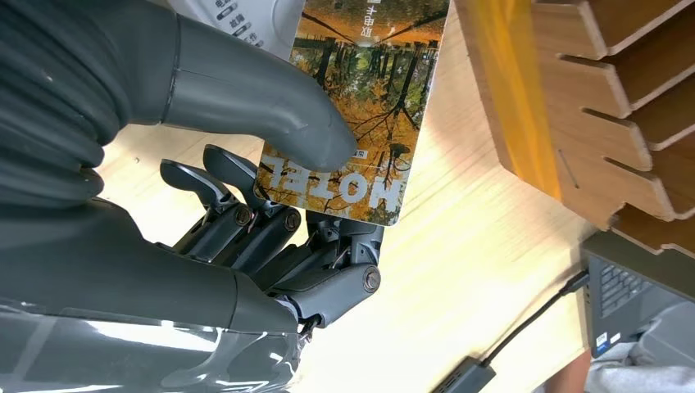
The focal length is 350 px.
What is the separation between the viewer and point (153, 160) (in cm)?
17.7

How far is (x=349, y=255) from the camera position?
136 millimetres

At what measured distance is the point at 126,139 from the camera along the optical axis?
0.549 ft

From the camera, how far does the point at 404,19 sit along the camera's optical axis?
11.7 centimetres

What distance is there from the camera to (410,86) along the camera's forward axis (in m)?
0.121

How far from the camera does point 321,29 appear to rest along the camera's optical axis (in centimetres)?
12.6

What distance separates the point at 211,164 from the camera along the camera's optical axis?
149 mm

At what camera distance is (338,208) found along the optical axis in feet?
0.422

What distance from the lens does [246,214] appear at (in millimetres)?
154

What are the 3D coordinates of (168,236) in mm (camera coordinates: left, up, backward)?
(100, -20, -198)
